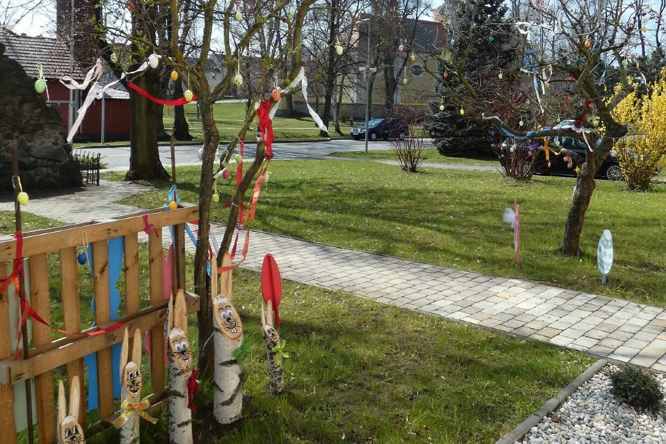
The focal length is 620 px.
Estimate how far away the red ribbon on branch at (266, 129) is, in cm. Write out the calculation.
Opposite edges: (263, 99), (268, 159)
Physical size ≈ 36.7 cm
Size in pixels = √((268 - 263)² + (159 - 99)²) = 60 px
Distance = focal length · physical size / size in pixels = 620 · 36.7 / 60 = 379.2 cm
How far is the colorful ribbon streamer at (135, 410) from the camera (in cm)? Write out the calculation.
Opposite edges: (113, 423), (156, 418)
Physical size ≈ 21.3 cm
Size in pixels = √((156 - 113)² + (423 - 418)²) = 43 px
Distance = focal length · physical size / size in pixels = 620 · 21.3 / 43 = 307.1 cm
